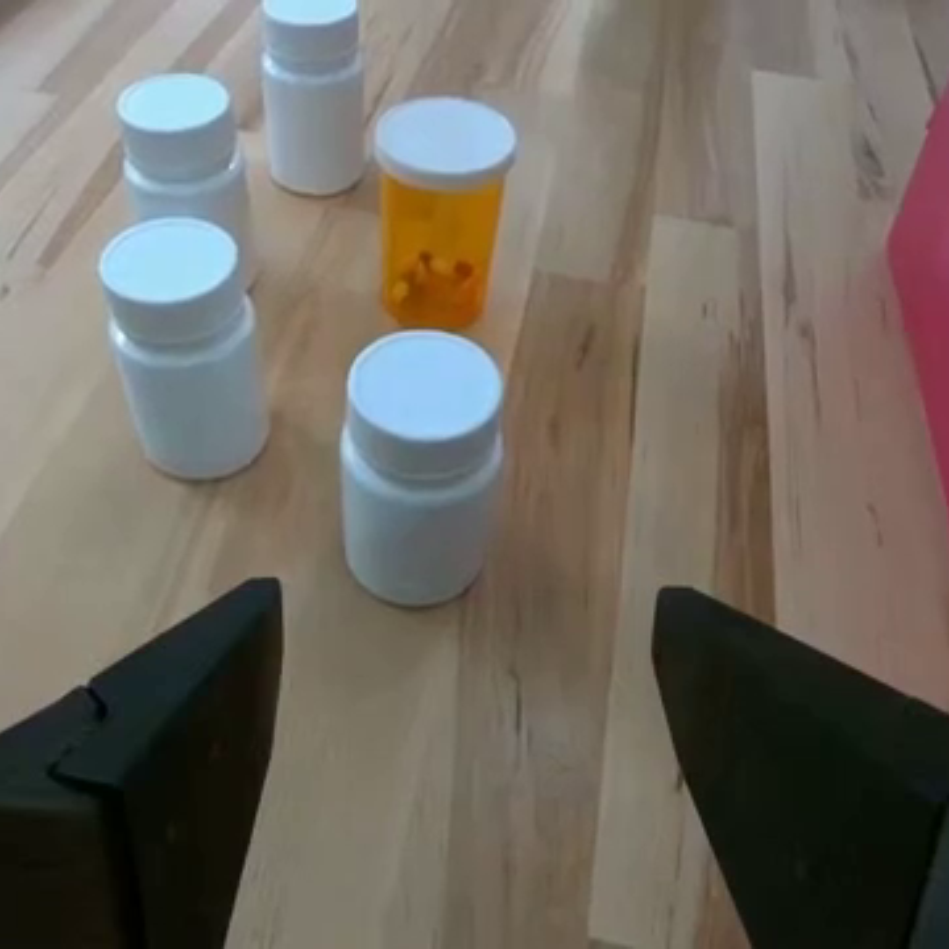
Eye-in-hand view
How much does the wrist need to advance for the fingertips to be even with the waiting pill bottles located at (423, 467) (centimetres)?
Approx. 8.4 centimetres
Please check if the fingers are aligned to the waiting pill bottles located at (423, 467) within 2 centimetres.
Yes
